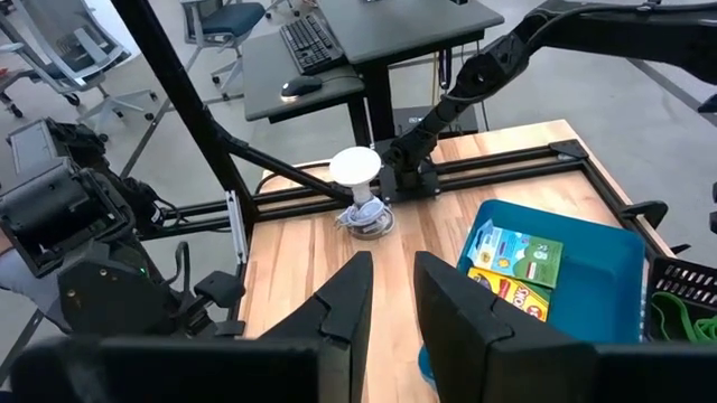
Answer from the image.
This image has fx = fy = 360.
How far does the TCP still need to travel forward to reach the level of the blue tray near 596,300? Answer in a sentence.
To be level with the blue tray near 596,300, the gripper must still advance 28 cm.
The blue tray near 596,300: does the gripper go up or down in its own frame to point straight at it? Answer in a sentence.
To aim directly at the blue tray near 596,300, the end effector must shift, in its own frame, down.
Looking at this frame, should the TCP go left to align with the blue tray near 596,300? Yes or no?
no
